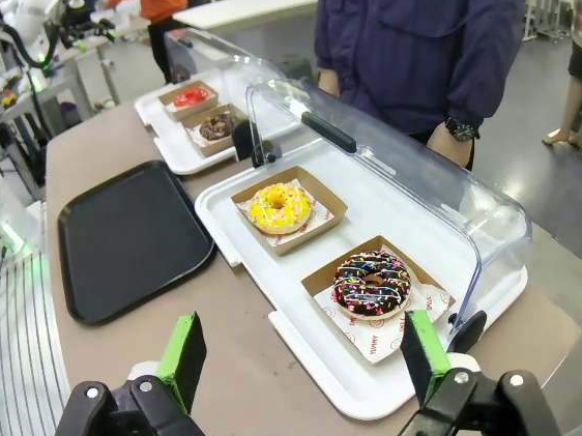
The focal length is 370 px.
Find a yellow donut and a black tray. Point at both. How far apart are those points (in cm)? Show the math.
Yellow donut: pixel (281, 207), depth ≈ 56.5 cm
Black tray: pixel (134, 238), depth ≈ 57.2 cm
Difference in the image plane ≈ 26.0 cm
Depth difference = 57.2 − 56.5 = 0.7 cm
Total distance = √(difference in the image plane² + depth difference²) = √(26.0² + 0.7²) = 26.0 cm
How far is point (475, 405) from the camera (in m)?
0.094
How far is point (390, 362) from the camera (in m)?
0.390
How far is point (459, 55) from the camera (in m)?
0.652
